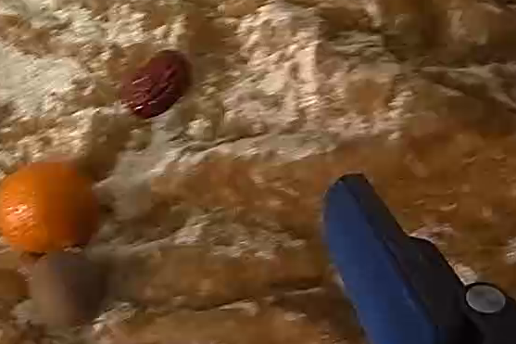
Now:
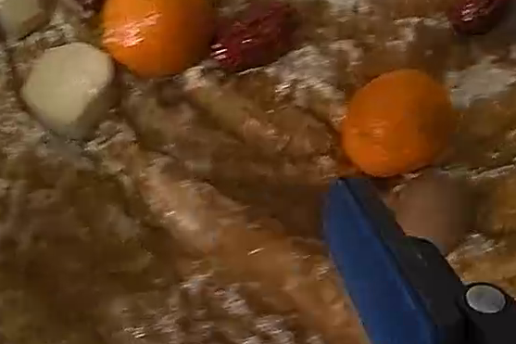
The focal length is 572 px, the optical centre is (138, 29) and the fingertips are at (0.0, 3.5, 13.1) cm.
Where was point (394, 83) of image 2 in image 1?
[30, 174]
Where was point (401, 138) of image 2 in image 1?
[30, 223]
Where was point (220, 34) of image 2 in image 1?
out of view
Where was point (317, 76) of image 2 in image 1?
[2, 169]
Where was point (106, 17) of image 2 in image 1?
out of view
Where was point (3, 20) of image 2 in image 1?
out of view
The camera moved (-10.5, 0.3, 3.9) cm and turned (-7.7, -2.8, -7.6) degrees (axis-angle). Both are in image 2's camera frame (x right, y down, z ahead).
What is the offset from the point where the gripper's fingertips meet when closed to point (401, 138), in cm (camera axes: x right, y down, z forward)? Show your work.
Same point in image 1: (30, 223)
Lens distortion: too large to triangulate
Estimated depth ≈ 14.4 cm
Right of the camera ≈ 7.3 cm
Down from the camera ≈ 3.0 cm
Offset = (right, down, depth) - fingertips = (7.3, 3.0, 14.4) - (0.0, 3.5, 13.1) = (7.3, -0.5, 1.3) cm
If I closed now, would that point be between the fingertips? no
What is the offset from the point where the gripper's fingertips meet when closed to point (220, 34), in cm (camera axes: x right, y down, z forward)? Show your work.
Same point in image 1: out of view, so can't triangulate
Estimated depth ≈ 18.2 cm
Right of the camera = (x - centre x) × depth / focal length = (220 - 138) × 18.2 / 572 = 2.6 cm
Down from the camera = (y - centre y) × depth / focal length = (34 - 29) × 18.2 / 572 = 0.2 cm
Offset = (right, down, depth) - fingertips = (2.6, 0.2, 18.2) - (0.0, 3.5, 13.1) = (2.6, -3.3, 5.1) cm
If I closed now, would that point be between the fingertips? no
